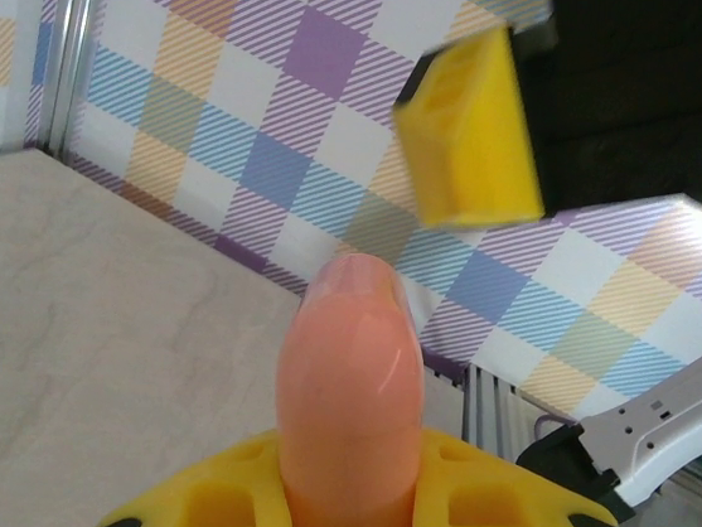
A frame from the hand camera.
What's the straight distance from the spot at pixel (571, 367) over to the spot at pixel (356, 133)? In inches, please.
18.3 in.
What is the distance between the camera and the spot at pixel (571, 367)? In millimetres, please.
732 mm.
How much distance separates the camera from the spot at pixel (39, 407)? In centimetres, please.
39.1 cm.
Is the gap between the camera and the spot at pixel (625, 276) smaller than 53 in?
Yes.
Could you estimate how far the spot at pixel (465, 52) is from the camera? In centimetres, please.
13.8 cm.
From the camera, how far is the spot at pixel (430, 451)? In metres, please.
0.078 m.
